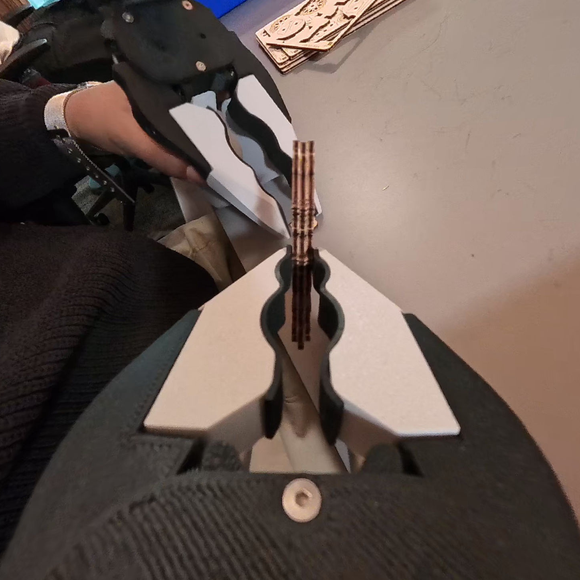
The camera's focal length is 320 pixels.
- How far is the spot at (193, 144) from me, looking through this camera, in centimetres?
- I'd estimate 18.7 cm.
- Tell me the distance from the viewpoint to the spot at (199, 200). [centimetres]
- Estimated at 36.2 cm.
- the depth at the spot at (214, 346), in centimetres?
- Somewhere near 8.4 cm.
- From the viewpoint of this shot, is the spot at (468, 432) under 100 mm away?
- Yes.
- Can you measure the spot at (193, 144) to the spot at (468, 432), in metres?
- It comes to 0.191 m.
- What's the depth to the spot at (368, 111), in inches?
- It's roughly 10.1 in from the lens.
